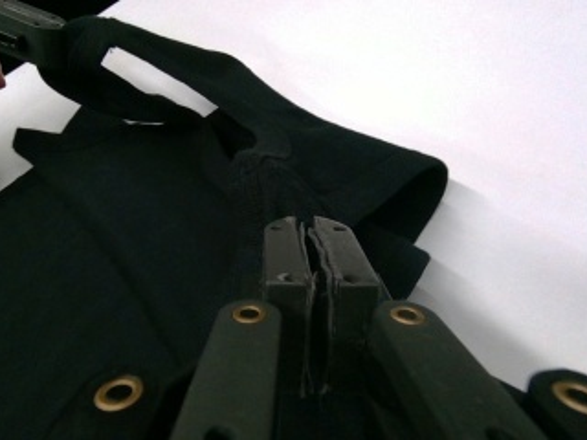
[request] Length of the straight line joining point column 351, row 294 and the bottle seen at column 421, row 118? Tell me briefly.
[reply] I don't see the bottle anywhere in the frame.
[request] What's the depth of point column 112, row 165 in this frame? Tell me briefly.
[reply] Somewhere near 10.4 in.
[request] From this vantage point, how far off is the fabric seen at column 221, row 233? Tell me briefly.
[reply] 8.5 in, roughly.
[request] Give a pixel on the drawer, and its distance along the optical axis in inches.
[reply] I can't see the drawer here.
